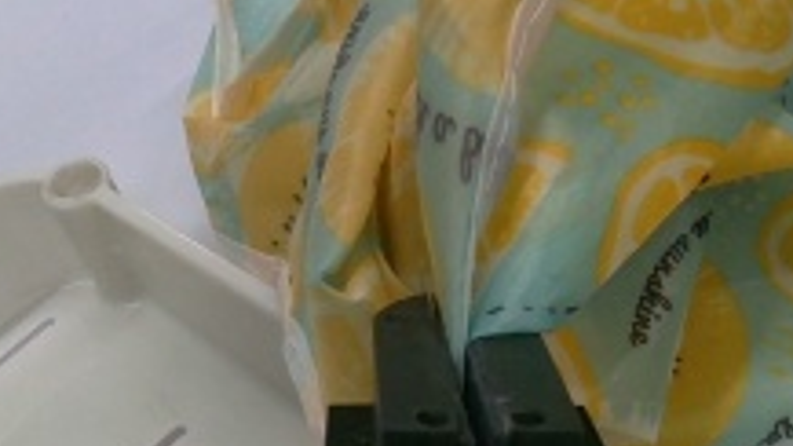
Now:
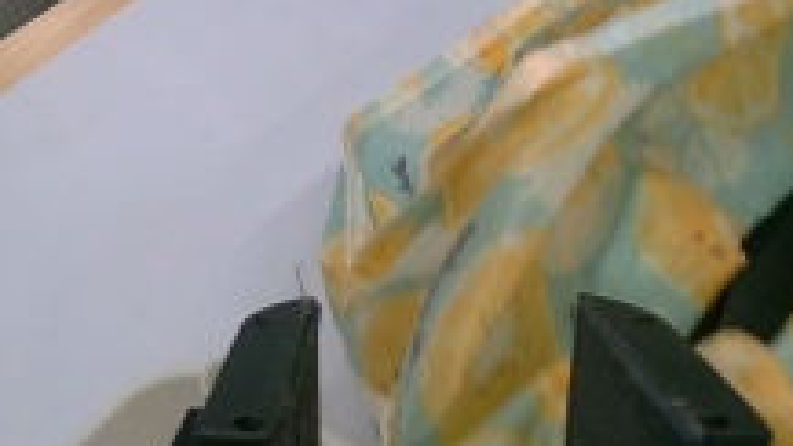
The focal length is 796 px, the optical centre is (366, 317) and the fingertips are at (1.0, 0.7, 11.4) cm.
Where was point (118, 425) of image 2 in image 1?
out of view
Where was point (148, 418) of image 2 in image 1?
out of view
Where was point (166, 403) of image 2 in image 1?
[8, 207]
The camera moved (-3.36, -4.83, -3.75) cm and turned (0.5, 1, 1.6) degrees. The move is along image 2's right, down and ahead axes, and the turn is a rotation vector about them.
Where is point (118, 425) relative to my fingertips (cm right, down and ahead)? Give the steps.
Same point in image 1: out of view, so can't triangulate
Depth: about 22.5 cm
Right of the camera = (x - centre x) * depth / focal length = (118 - 366) * 22.5 / 796 = -7.0 cm
Down from the camera = (y - centre y) * depth / focal length = (425 - 317) * 22.5 / 796 = 3.1 cm
Offset = (right, down, depth) - fingertips = (-7.0, 3.1, 22.5) - (1.0, 0.7, 11.4) = (-8.0, 2.4, 11.1) cm
Between the fingers? no
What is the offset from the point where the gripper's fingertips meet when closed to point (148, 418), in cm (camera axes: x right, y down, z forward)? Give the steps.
Same point in image 1: out of view, so can't triangulate
Depth: about 23.1 cm
Right of the camera = (x - centre x) * depth / focal length = (148 - 366) * 23.1 / 796 = -6.3 cm
Down from the camera = (y - centre y) * depth / focal length = (418 - 317) * 23.1 / 796 = 2.9 cm
Offset = (right, down, depth) - fingertips = (-6.3, 2.9, 23.1) - (1.0, 0.7, 11.4) = (-7.3, 2.2, 11.7) cm
Between the fingers? no
